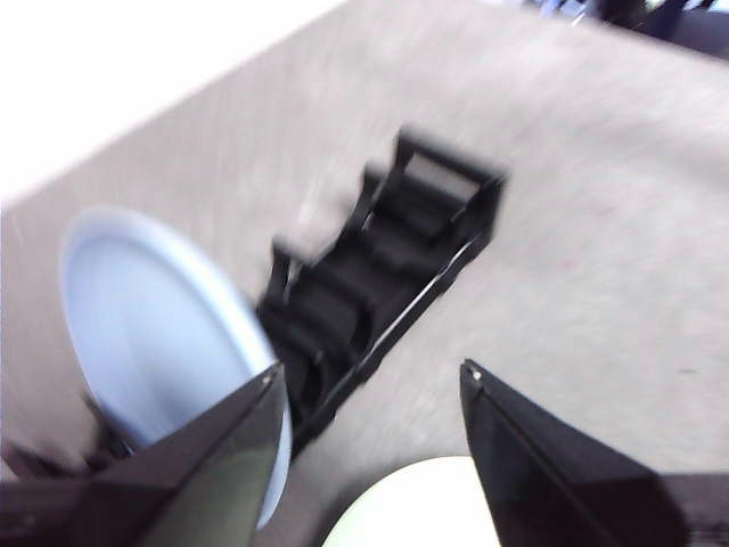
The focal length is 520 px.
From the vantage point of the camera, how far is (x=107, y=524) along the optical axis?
5.2 centimetres

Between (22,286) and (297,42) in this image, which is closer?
(22,286)

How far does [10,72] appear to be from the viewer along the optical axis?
0.51 meters

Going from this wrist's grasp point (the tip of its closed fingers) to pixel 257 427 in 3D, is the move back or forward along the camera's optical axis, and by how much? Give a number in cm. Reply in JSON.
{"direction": "back", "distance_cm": 3.8}

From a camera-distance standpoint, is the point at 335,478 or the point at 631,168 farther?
the point at 631,168

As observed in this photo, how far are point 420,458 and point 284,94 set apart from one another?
20.09 inches

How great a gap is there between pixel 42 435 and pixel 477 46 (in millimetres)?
713

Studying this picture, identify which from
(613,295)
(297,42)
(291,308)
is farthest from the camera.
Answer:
(297,42)

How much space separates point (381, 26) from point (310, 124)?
0.872 ft

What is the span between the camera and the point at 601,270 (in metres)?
0.49

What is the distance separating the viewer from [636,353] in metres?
0.43

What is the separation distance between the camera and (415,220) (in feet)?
1.60

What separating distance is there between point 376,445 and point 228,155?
1.278 feet

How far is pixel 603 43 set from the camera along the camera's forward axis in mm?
759

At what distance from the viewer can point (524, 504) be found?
0.261 ft

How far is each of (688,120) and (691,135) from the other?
3.1cm

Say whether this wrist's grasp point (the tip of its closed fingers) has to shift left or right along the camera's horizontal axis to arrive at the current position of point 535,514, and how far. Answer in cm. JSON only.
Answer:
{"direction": "right", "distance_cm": 2.4}

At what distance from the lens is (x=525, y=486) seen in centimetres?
7.8

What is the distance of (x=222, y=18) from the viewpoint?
27.18 inches

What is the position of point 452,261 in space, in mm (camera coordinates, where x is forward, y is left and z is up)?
(473, -73, 12)

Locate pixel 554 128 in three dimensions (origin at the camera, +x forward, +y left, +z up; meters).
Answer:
(0.633, -0.221, 0.178)

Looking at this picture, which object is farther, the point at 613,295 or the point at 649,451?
the point at 613,295

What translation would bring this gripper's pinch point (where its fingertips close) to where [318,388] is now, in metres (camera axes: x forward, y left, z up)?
(0.251, 0.041, -0.057)

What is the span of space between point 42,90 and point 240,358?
1.519ft

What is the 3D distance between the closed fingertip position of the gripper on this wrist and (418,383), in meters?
0.30

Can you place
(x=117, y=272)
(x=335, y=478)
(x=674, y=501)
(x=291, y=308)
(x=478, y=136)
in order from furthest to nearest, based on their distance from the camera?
1. (x=478, y=136)
2. (x=291, y=308)
3. (x=335, y=478)
4. (x=117, y=272)
5. (x=674, y=501)

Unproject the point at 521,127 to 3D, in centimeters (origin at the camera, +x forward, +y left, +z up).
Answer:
(63.7, -18.1, 18.1)
